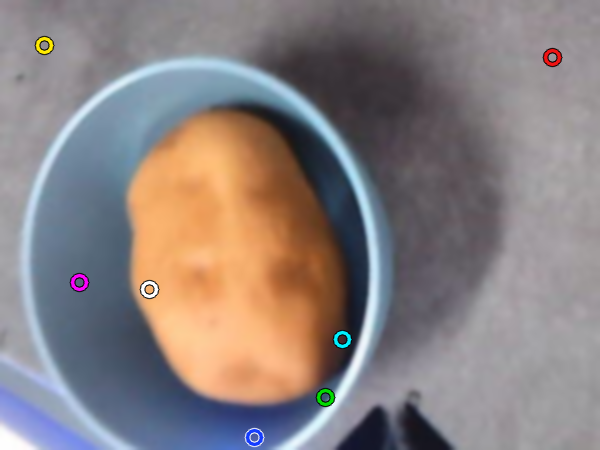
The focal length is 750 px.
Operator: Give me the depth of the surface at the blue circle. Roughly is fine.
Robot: 0.24 m.
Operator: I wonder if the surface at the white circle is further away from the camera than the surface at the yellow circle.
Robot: No.
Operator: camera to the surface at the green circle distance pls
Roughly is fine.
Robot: 0.24 m.
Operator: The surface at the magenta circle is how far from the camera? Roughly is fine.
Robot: 0.27 m.
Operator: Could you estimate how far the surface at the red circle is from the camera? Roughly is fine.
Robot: 0.24 m.
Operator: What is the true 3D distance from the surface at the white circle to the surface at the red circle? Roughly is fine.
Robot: 0.14 m.
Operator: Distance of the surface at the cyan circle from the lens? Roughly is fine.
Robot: 0.24 m.
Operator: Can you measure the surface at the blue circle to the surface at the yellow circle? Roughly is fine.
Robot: 0.19 m.
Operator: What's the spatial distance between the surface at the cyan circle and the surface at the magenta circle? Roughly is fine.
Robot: 0.09 m.
